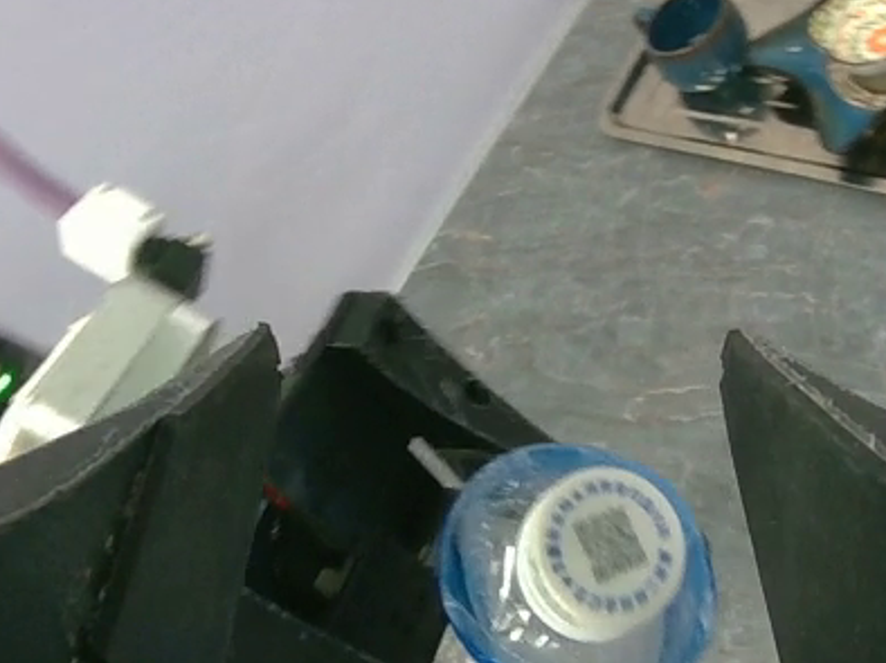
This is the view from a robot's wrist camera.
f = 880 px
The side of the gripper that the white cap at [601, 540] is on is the right.
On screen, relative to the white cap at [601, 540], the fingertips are higher.
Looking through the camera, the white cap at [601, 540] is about 7.3 inches away.
